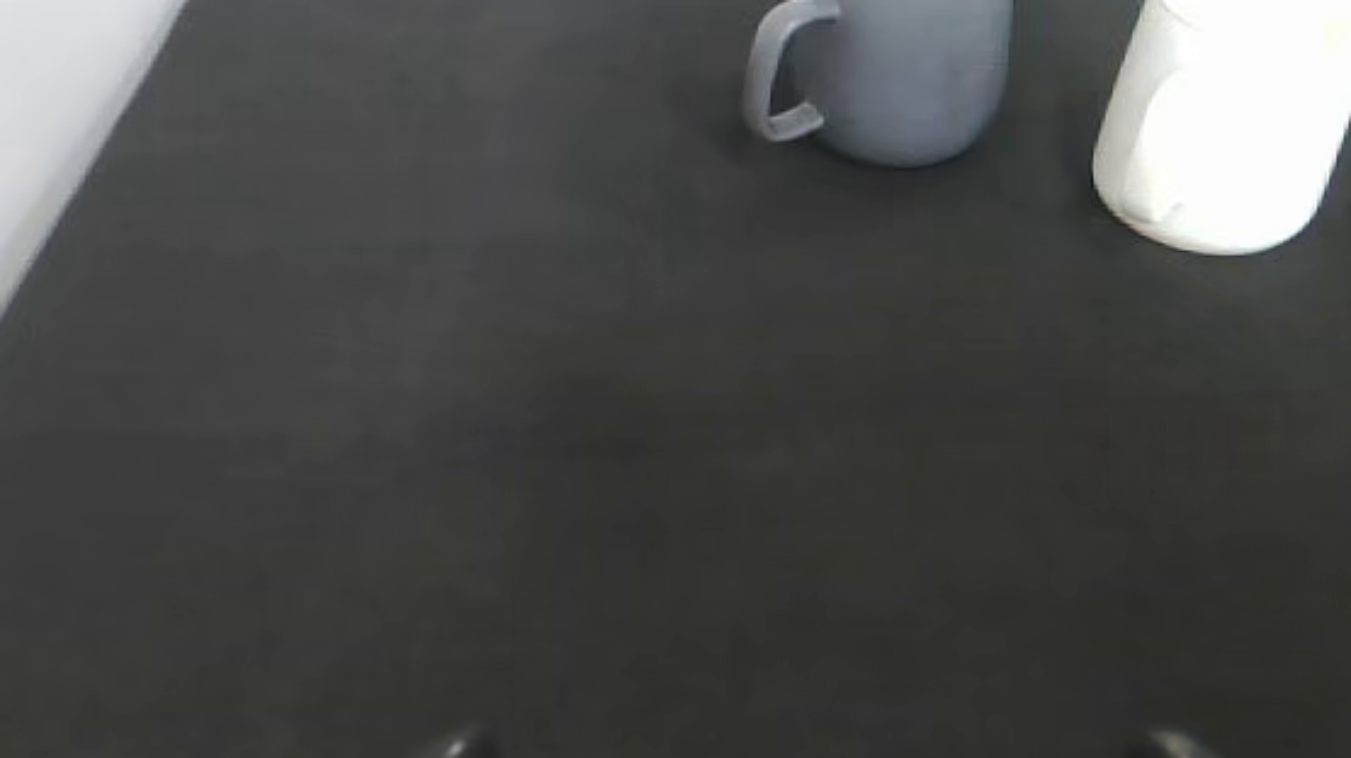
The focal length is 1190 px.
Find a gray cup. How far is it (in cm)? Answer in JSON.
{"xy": [905, 49], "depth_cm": 45.2}
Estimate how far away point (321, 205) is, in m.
0.48
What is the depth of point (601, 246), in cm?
46.4
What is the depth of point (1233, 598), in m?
0.35
